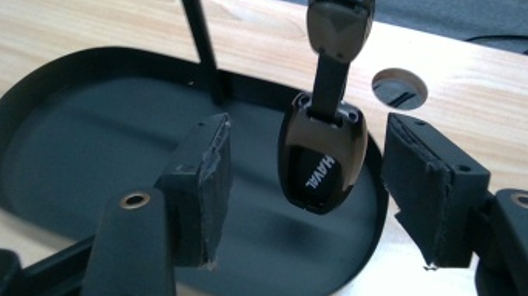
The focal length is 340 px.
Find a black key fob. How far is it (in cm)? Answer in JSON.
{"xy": [321, 153], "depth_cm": 16.2}
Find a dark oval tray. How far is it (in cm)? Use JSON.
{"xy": [85, 128], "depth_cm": 27.7}
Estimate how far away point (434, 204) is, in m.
0.07
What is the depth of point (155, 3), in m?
0.38
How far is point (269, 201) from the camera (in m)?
0.24
